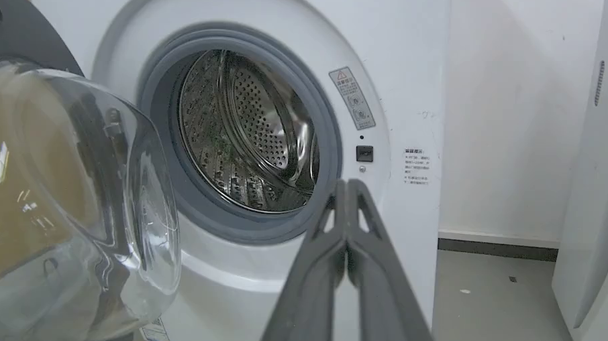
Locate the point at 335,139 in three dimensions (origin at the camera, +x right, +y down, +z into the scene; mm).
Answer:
(43, -41, 431)

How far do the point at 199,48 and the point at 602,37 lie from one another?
0.67 metres

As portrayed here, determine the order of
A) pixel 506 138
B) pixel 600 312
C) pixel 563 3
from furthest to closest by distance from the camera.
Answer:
pixel 506 138, pixel 563 3, pixel 600 312

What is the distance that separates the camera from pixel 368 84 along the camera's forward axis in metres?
0.39

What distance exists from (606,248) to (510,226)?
34.6cm

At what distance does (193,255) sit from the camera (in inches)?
24.12

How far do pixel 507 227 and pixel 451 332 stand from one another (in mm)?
353

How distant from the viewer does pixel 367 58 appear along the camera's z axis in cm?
36.4

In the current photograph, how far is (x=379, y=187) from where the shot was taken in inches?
17.03

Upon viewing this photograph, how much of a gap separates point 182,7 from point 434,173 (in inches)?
15.30

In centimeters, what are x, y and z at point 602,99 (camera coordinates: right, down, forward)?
(52.2, -12.5, 51.2)

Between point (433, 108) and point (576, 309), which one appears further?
point (576, 309)

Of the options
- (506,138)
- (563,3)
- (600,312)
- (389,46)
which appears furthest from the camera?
(506,138)

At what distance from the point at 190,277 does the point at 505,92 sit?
798 millimetres

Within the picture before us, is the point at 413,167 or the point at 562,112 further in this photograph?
the point at 562,112

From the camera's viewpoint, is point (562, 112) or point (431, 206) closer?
point (431, 206)

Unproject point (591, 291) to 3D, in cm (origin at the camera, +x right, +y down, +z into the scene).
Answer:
(54.2, 23.1, 55.3)

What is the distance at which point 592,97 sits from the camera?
54.7cm

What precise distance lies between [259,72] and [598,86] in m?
0.71

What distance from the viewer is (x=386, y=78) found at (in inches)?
14.29

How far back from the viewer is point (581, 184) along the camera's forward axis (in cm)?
59.1

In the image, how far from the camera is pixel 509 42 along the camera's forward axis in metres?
0.71

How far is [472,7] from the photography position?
2.338ft
